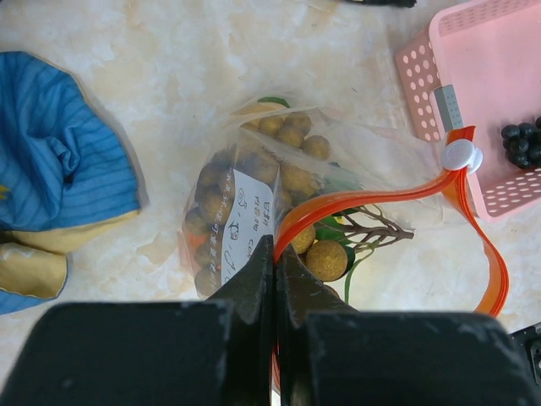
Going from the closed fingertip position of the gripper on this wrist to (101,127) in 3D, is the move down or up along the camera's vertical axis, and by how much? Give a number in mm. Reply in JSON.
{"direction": "up", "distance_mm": 90}

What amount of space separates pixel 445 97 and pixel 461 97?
11.7 cm

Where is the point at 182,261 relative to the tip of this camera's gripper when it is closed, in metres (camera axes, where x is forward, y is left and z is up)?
(0.203, 0.100, -0.043)

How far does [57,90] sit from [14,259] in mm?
159

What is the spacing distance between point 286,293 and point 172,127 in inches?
11.55

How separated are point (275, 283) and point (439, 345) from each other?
0.221 ft

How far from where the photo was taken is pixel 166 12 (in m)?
0.326

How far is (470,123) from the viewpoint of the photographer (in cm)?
40.3

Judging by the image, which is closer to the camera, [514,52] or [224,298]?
[224,298]

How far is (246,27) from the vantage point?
34.3 centimetres

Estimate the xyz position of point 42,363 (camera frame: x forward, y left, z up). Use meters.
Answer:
(0.031, 0.022, -0.015)

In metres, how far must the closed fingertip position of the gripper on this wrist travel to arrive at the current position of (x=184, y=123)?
0.235

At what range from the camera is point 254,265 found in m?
0.108

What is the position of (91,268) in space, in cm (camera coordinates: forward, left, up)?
(33.5, 18.7, -6.7)

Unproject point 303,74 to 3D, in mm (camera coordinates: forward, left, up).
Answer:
(359, -32, 141)

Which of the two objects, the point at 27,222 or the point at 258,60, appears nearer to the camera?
the point at 27,222

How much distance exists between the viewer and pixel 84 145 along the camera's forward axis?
0.310 meters

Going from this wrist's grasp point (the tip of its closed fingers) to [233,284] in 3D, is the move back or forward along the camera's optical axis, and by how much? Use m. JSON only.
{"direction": "back", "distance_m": 0.057}

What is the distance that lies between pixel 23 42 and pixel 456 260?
0.531 metres

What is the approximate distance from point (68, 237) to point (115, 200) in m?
0.057

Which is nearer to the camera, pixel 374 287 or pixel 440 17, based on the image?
pixel 440 17

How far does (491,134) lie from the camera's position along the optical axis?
409 mm

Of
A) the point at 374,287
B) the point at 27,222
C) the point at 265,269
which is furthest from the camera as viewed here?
the point at 374,287

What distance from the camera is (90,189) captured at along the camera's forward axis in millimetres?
304

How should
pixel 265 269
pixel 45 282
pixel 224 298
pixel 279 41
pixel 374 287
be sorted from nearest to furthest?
pixel 224 298 → pixel 265 269 → pixel 45 282 → pixel 279 41 → pixel 374 287

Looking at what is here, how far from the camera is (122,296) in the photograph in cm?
34.4

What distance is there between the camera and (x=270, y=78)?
353 mm
